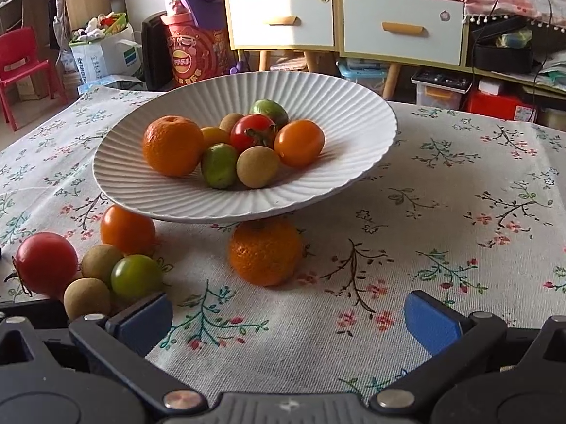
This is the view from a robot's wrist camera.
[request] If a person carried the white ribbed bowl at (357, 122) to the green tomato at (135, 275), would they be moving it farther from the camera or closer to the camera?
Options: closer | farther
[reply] closer
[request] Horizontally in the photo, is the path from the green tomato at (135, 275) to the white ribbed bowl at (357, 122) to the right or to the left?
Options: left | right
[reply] right
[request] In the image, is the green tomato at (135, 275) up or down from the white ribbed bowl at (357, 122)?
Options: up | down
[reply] down
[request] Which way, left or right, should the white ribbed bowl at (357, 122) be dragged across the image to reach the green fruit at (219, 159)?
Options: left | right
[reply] left
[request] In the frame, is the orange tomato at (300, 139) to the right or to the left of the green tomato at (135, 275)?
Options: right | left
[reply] right
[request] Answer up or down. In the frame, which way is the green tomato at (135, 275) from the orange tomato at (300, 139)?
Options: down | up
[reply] down
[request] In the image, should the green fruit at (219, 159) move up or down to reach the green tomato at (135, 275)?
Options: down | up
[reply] down
